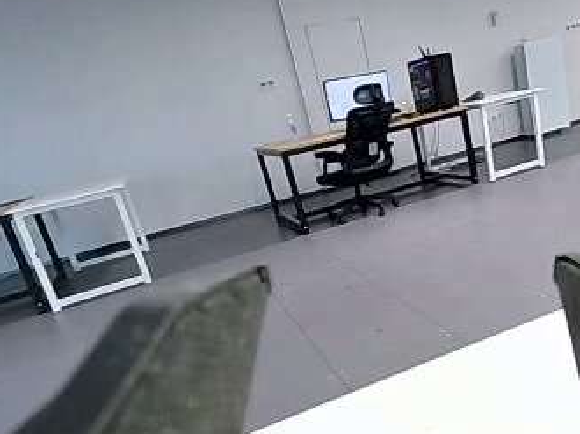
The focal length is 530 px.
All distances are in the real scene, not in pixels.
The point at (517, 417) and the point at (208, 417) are 37 cm apart.
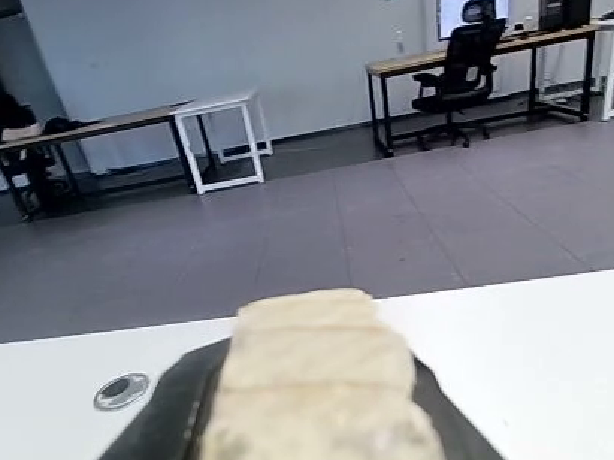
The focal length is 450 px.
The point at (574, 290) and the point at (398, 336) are 39 cm apart.
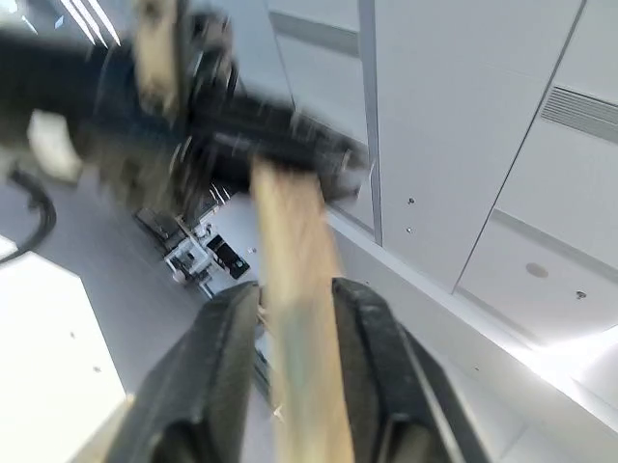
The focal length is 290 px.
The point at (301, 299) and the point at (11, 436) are 43 cm apart.
